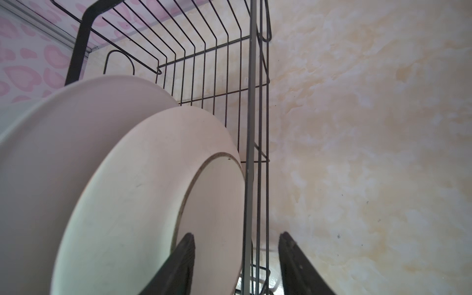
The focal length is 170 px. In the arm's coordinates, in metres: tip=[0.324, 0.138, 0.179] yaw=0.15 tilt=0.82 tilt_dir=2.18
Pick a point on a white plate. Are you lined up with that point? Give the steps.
White plate: pixel (164, 188)
Going straight down, the gripper lands at: (281, 211)
Gap right in the image ≈ -0.038 m
Gap up in the image ≈ 0.028 m
Image right, in the arm's axes = (cos(yaw), sin(yaw)) = (cos(0.15), sin(0.15)) = (0.989, 0.149)
Image up, in the arm's axes = (-sin(yaw), cos(yaw)) = (-0.149, 0.989)
Move = gap right · image right + gap up · image up = -0.038 · (0.989, 0.149) + 0.028 · (-0.149, 0.989) = (-0.042, 0.022) m
Target = tip + move = (0.324, 0.138) + (-0.042, 0.022) = (0.282, 0.160) m
Distance to move = √((-0.042)² + 0.022²) = 0.047 m
Lined up (within 0.02 m)? 0.047 ≥ 0.02, so no
